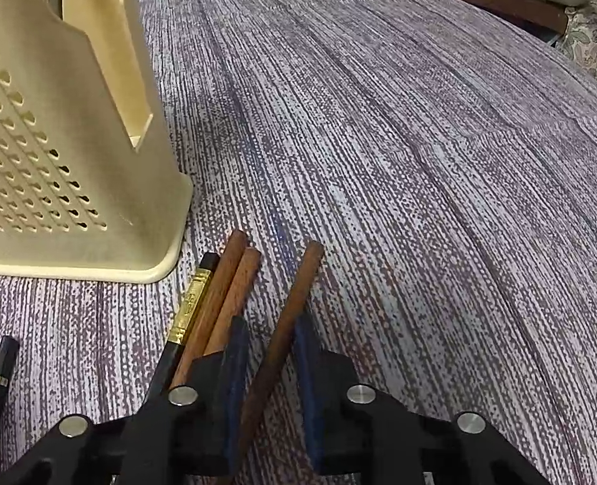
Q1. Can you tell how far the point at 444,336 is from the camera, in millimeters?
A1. 127 mm.

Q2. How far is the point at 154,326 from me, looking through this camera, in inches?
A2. 5.2 in.

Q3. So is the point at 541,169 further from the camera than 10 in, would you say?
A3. No.

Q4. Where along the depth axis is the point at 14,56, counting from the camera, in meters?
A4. 0.055 m.

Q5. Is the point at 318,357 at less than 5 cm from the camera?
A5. No.

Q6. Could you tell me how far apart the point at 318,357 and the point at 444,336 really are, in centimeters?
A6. 6.2 cm.

